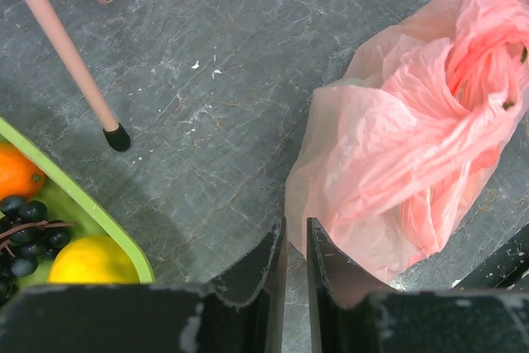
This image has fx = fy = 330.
If the robot picked up the orange fruit located at (x=6, y=175) and set it down at the bag located at (x=411, y=124), would the object move farther from the camera or closer to the camera?
Answer: closer
To get the bag located at (x=411, y=124) to the lemon located at (x=92, y=262), which way does it have to go in the frame: down or up?
Answer: down
Picture-wise, is the lemon located at (x=92, y=262) up or down from the orange fruit located at (x=6, y=175)?
Answer: down
Would a person carrying the lemon located at (x=92, y=262) over to the orange fruit located at (x=6, y=175) have to move it toward the right or the left side of the photo?
Answer: left
Direction check: does moving the bag located at (x=411, y=124) to the orange fruit located at (x=6, y=175) mean going left or right in the image?
Answer: left
